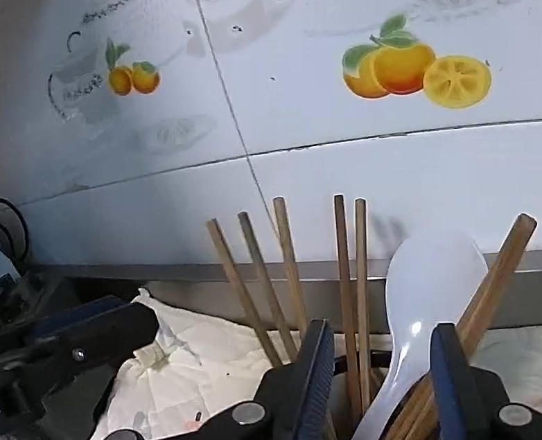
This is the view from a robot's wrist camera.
[request] How much more distant from the viewpoint is pixel <326, 316> than pixel <285, 45>?
[a] 4 inches
[b] 2 inches
[reply] a
[request] How much more distant from the viewpoint is pixel <107, 239> than pixel <454, 174>?
[a] 3 inches
[b] 2 inches
[c] 9 inches
[d] 5 inches
[reply] c
[request] How much more distant from the viewpoint is pixel <37, 207> than pixel <177, 38>?
[a] 9 inches
[b] 5 inches
[reply] a
[request] is pixel <235, 31> further away than 6 inches from cam
[a] Yes
[b] No
[reply] a
